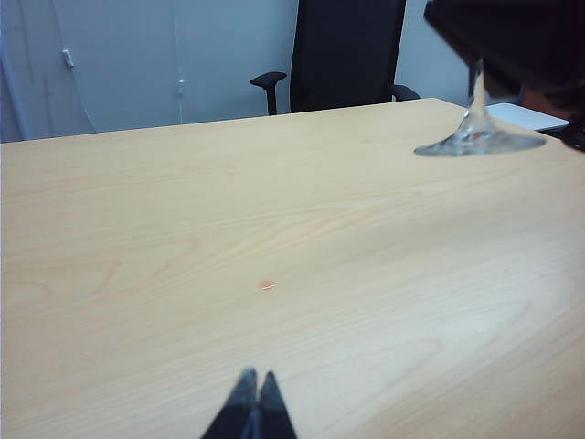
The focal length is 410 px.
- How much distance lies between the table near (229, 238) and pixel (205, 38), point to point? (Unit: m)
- 1.6m.
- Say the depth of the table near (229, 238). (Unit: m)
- 0.4m.
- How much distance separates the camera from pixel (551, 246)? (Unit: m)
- 0.4m.
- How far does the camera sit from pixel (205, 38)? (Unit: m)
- 1.8m.
